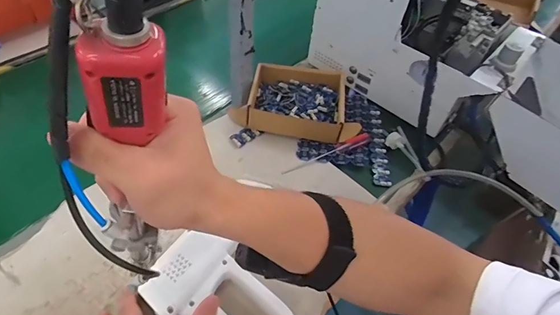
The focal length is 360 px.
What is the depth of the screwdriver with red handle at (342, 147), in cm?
61.6
